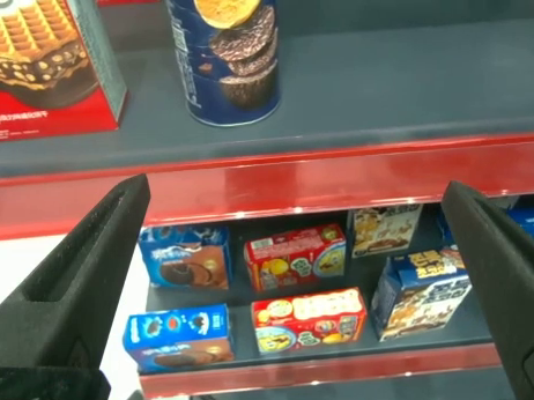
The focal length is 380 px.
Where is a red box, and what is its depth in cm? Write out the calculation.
Position in the image: (313, 319)
Opposite edges: (256, 328), (365, 313)
Span in the image = sqrt((365 - 256)**2 + (328 - 313)**2) = 110 px
Real span ~ 12.8 cm
Distance = focal length * real span / span in the image = 380 * 12.8 / 110 = 44.2 cm
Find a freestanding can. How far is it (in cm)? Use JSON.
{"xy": [225, 30], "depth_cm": 18.1}
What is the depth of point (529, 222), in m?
0.468
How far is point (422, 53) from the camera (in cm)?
26.9
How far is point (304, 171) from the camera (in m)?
0.214
